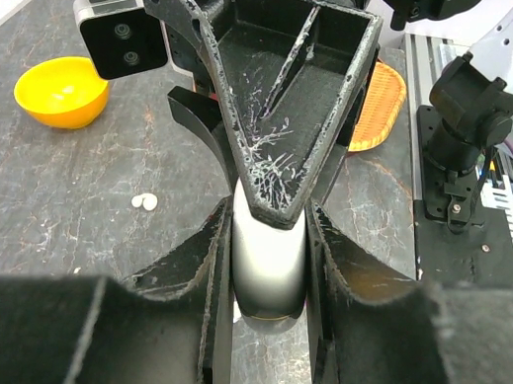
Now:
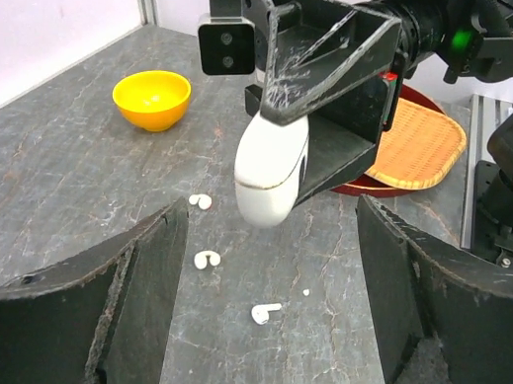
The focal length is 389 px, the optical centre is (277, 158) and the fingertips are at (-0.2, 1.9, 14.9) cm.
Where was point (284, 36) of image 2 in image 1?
[225, 49]
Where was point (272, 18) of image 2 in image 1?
[205, 32]
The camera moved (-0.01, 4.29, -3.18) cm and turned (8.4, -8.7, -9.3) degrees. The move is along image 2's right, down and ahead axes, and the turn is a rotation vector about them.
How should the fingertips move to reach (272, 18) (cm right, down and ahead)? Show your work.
Match in image 1: (205, 32)
Lens distortion: small
Without the rotation = (205, 32) rotated by (-8.4, 8.7, 9.3) degrees = (282, 89)
Parallax in y = 89 - 18 = 71 px
Pixels from centre = 89 - 158 = -69 px
Depth = (focal length * move down - pixels from centre * move ahead) / parallax = (389 * 4.29 - (-69) * (-3.18)) / 71 = (1668.81 - 219.42) / 71 = 1449.39 / 71 = 20.4 cm
Right of the camera = (x - centre x) * depth / focal length = (272 - 277) * 20.4 / 389 = -0.3 cm
Down from the camera = (y - centre y) * depth / focal length = (18 - 158) * 20.4 / 389 = -7.3 cm
From the fingertips = (right, down, depth) - fingertips = (-0.3, -7.3, 20.4) - (-0.2, 1.9, 14.9) = (-0.1, -9.2, 5.5) cm
Between the fingers? no
